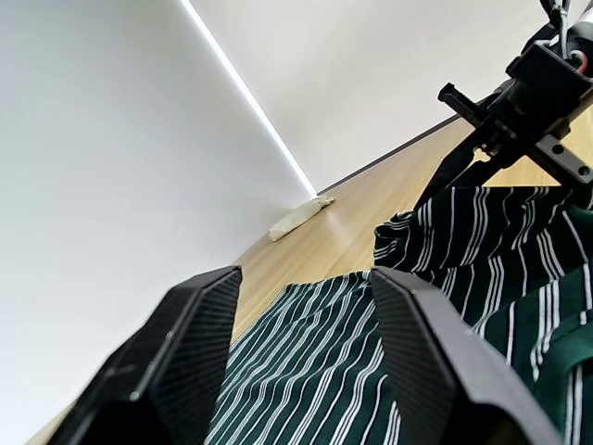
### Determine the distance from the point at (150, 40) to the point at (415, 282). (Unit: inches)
39.3 inches

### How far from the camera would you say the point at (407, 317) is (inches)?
2.8 inches

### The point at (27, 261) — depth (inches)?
20.7 inches

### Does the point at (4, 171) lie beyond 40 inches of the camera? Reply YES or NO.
NO

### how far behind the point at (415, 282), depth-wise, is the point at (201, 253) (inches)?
27.2 inches

